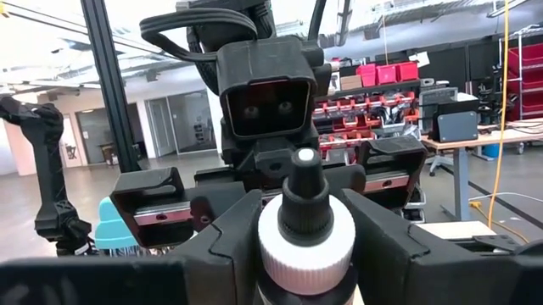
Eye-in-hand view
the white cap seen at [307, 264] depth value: 7cm
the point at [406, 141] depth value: 16cm
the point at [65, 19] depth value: 373cm
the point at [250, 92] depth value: 14cm
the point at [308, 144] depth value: 17cm
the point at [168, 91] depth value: 470cm
